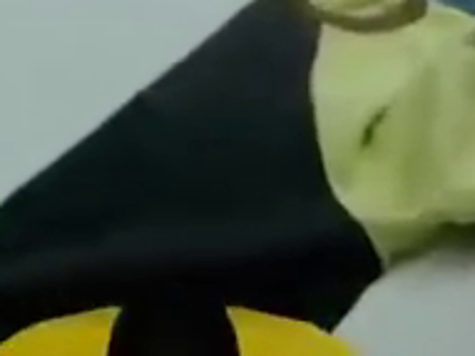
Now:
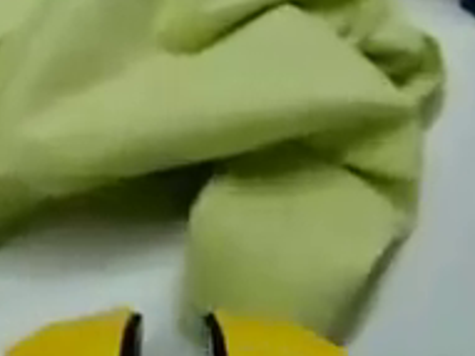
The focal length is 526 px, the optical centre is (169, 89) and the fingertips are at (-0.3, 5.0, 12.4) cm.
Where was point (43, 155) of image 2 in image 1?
[464, 198]
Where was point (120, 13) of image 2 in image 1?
[469, 96]
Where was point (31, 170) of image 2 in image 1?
[457, 207]
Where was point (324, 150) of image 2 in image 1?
out of view
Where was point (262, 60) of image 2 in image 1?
out of view
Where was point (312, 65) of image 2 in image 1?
out of view
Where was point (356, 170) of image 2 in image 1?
out of view
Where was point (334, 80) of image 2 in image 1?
out of view
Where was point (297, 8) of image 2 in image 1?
out of view
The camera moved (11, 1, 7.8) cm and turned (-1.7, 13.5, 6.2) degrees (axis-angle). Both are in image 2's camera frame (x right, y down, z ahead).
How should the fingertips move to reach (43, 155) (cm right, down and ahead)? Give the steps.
Match in image 1: (464, 198)
Lens distortion: too large to triangulate
Depth ≈ 13.2 cm
Right of the camera = (x − centre x) × depth ÷ focal length = (43 − 169) × 13.2 ÷ 526 = -3.2 cm
Down from the camera = (y − centre y) × depth ÷ focal length = (155 − 89) × 13.2 ÷ 526 = 1.7 cm
From the fingertips = (right, down, depth) − fingertips = (-3.2, 1.7, 13.2) − (-0.3, 5.0, 12.4) = (-2.9, -3.3, 0.8) cm
Would the fingertips close on that exact spot? no
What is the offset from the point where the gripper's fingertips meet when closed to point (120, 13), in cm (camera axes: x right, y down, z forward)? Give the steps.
Match in image 1: (469, 96)
Lens distortion: too large to triangulate
Depth ≈ 18.4 cm
Right of the camera = (x − centre x) × depth ÷ focal length = (120 − 169) × 18.4 ÷ 526 = -1.7 cm
Down from the camera = (y − centre y) × depth ÷ focal length = (13 − 89) × 18.4 ÷ 526 = -2.7 cm
From the fingertips = (right, down, depth) − fingertips = (-1.7, -2.7, 18.4) − (-0.3, 5.0, 12.4) = (-1.4, -7.7, 6.0) cm
Would the fingertips close on that exact spot? no
